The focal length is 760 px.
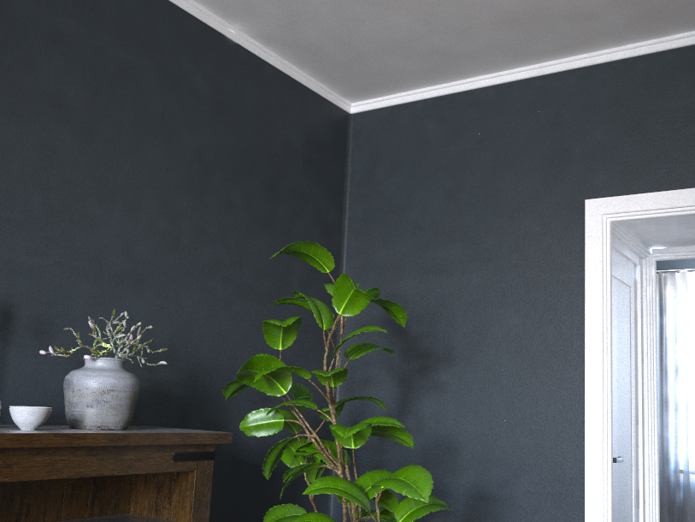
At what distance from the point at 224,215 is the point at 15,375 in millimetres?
1217

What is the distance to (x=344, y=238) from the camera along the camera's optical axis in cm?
426

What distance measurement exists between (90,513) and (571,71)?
2.89 m

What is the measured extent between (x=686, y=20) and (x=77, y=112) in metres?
2.55

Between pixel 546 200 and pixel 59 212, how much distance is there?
2.19 metres

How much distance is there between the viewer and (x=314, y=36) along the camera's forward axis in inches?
143

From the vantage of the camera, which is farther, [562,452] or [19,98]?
[562,452]

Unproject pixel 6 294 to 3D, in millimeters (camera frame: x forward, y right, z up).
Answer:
(2551, -1141, -114)

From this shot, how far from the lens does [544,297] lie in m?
3.56

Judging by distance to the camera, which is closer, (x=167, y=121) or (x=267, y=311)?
(x=167, y=121)

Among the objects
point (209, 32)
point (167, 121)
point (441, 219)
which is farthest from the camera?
point (441, 219)

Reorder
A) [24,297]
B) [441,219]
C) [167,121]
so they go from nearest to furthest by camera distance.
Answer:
[24,297], [167,121], [441,219]

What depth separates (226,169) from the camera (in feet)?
11.5

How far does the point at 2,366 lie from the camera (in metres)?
2.52

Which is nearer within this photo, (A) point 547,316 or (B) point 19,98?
(B) point 19,98

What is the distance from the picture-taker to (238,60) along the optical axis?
3619 mm

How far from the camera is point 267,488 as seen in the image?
11.7 feet

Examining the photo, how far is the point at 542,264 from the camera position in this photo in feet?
11.8

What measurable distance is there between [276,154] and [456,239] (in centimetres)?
100

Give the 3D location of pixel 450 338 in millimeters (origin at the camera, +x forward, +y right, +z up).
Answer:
(3785, 519, -388)

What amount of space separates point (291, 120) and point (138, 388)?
6.09 feet

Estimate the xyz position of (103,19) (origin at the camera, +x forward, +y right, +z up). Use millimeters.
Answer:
(2970, -942, 930)

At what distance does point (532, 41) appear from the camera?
3554 mm
